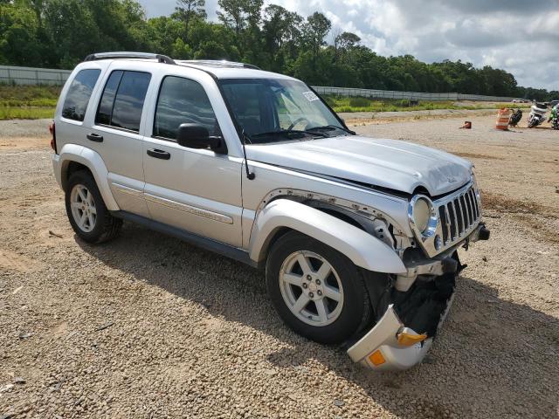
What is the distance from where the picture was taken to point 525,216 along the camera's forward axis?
22.5 ft

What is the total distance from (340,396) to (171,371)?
1.11m

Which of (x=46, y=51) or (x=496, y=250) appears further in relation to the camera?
(x=46, y=51)

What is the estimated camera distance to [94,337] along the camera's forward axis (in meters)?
3.41

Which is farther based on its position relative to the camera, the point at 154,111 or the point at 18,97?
the point at 18,97

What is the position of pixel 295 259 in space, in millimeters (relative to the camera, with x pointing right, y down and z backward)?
(117, 363, -3328)

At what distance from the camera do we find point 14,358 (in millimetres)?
3156

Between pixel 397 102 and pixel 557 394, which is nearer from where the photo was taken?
pixel 557 394

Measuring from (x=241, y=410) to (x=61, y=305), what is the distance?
78.7 inches

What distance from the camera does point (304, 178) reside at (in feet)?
10.7

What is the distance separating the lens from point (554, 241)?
5785 millimetres

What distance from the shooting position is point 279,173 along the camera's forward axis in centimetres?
337

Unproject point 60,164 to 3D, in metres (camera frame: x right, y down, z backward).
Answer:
(-2.44, -0.50, -5.12)

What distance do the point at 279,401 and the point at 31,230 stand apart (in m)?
4.15

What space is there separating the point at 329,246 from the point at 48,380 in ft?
6.55

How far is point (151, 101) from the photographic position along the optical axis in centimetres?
421

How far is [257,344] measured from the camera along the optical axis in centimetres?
336

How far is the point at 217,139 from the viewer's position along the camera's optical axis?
143 inches

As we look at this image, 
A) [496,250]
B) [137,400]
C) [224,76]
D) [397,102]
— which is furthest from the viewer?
[397,102]

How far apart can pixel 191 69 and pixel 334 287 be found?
2290mm

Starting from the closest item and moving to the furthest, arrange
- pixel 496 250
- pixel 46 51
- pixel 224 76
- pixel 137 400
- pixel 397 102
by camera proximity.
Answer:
pixel 137 400, pixel 224 76, pixel 496 250, pixel 46 51, pixel 397 102

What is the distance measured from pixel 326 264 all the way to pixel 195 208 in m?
1.34

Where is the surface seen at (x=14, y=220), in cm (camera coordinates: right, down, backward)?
(-338, 14, -588)
